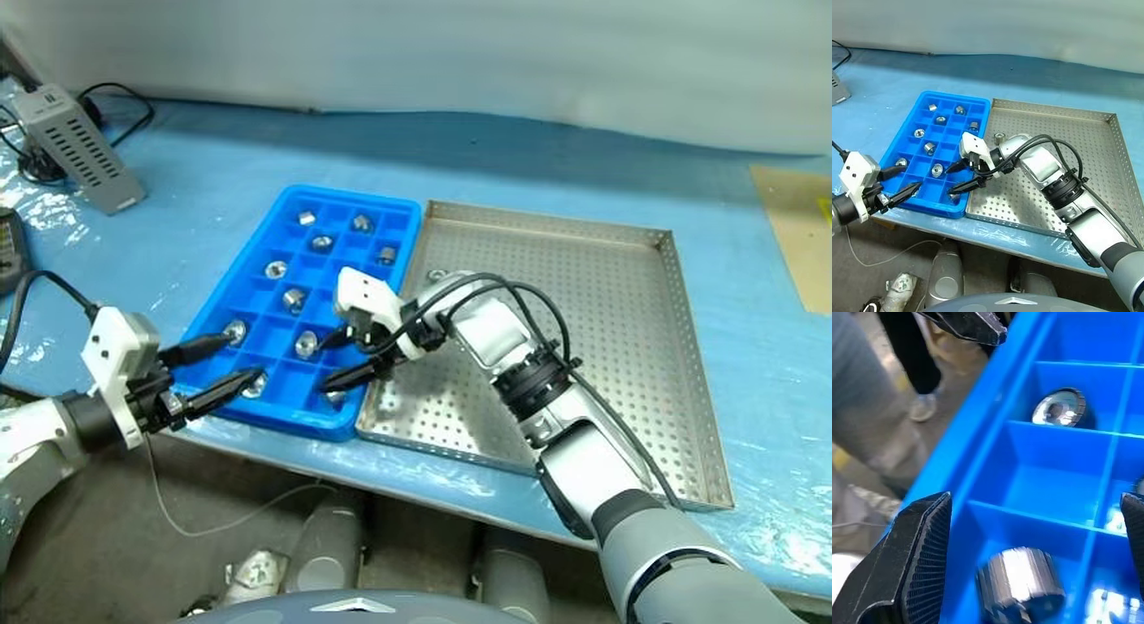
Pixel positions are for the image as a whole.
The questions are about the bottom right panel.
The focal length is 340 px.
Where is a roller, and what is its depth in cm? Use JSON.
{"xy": [1020, 585], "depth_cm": 13.4}
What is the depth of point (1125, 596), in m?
0.140
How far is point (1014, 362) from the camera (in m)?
0.184
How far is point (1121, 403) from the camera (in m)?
0.173
